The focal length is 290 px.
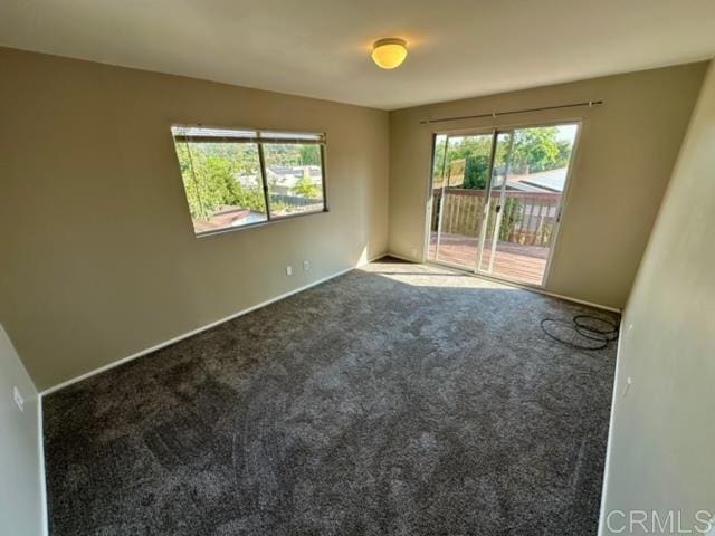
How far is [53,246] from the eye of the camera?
203 centimetres

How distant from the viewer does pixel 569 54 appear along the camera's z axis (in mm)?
2033

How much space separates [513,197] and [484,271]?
105 centimetres

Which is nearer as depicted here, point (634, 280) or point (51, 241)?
point (51, 241)

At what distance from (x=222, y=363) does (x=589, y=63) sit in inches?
149

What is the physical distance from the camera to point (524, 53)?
78.7 inches

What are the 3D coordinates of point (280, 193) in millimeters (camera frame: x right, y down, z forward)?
(-884, -859, 3369)

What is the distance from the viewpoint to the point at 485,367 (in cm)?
233

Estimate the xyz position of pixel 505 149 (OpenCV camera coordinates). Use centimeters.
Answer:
(176, -141, 346)

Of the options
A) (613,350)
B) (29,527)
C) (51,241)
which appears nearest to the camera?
(29,527)

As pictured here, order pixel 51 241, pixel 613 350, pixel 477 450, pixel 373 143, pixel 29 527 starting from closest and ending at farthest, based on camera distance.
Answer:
pixel 29 527, pixel 477 450, pixel 51 241, pixel 613 350, pixel 373 143

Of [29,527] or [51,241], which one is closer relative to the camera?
[29,527]

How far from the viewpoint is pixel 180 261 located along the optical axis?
2.67 m

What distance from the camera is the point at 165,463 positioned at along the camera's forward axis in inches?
64.7

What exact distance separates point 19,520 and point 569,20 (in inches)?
131

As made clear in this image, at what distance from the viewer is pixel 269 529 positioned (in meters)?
1.33

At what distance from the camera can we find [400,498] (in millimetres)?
1445

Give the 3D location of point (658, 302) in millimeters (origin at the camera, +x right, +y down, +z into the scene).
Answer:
(1687, 191, 1634)

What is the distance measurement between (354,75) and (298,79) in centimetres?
51

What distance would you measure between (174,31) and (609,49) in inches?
107

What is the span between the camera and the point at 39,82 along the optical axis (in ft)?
5.96

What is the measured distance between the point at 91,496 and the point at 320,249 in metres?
2.95

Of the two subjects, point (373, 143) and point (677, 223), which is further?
point (373, 143)
